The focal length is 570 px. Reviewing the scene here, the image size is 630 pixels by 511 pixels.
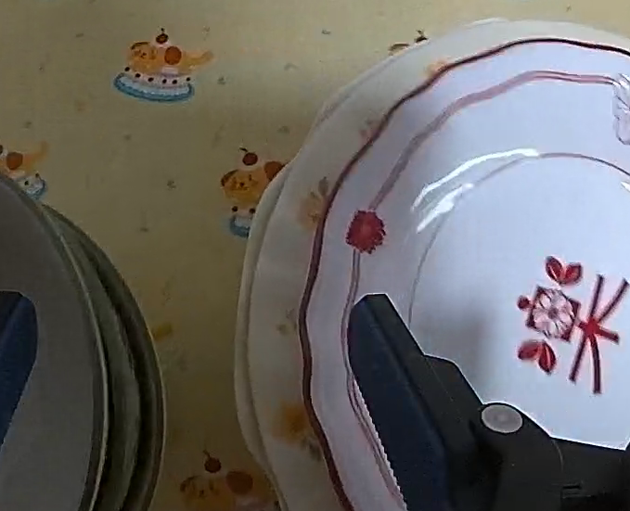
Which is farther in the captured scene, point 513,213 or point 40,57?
point 40,57

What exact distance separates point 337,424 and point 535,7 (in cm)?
20.2

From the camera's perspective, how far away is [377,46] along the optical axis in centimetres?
23.2

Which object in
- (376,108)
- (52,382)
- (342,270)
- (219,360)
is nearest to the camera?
(52,382)

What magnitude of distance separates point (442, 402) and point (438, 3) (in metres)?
0.202

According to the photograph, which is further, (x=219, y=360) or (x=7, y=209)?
(x=219, y=360)

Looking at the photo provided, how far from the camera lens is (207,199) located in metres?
0.217

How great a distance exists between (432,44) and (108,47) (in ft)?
0.481

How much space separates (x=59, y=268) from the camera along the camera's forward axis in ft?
0.349

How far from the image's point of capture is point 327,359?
15.3 cm

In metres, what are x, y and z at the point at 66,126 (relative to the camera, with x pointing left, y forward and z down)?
(0.107, 0.227, -0.055)

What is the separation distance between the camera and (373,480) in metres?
0.152

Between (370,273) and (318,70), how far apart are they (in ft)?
0.347

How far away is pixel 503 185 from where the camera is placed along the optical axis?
0.604 feet

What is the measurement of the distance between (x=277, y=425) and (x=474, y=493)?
0.087 m

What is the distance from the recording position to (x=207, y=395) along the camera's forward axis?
0.200m

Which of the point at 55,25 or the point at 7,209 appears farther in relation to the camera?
the point at 55,25

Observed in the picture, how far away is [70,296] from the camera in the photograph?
0.344ft

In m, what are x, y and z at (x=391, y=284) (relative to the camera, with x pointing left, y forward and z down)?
(-0.023, 0.170, 0.009)

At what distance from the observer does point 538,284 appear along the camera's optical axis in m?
0.180

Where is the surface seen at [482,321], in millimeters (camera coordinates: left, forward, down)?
(-54, 179, 22)

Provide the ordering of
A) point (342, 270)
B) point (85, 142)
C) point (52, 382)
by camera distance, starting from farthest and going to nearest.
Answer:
1. point (85, 142)
2. point (342, 270)
3. point (52, 382)

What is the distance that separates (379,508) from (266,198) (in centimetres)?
10.0
